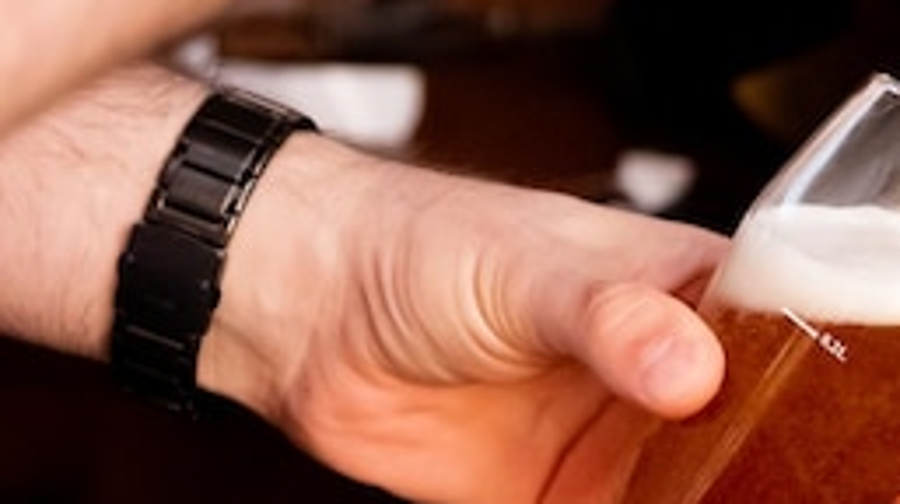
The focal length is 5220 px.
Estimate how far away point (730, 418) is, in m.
1.17
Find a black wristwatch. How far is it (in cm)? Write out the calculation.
Position in the image: (190, 243)
Edge pixels: (134, 393), (246, 92)
Size in pixels = √((246 − 134)² + (393 − 92)²) = 321 px
True size ≈ 8.3 cm
Distance = focal length × true size / size in pixels = 5220 × 8.3 / 321 = 135.0 cm
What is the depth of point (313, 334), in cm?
133.2
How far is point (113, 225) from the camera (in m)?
1.35
